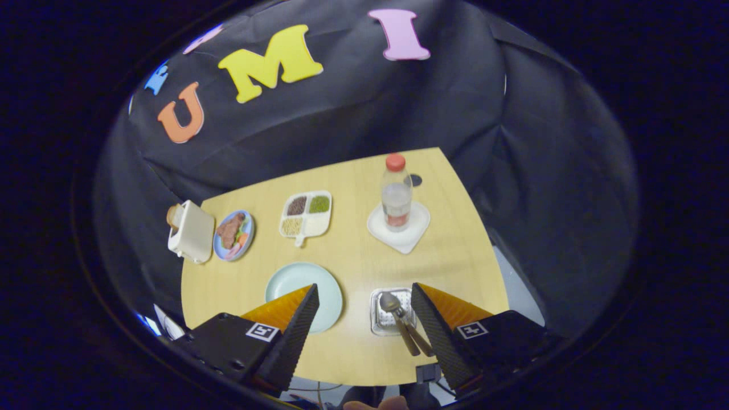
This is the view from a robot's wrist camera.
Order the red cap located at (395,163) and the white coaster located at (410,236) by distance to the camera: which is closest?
The red cap
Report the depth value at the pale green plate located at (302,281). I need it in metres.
0.382 m
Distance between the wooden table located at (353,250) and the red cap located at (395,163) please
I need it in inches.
10.3 in
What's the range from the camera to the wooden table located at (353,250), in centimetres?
42.8 cm
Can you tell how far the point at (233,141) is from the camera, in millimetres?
547 mm
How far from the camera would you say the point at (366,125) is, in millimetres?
644 mm
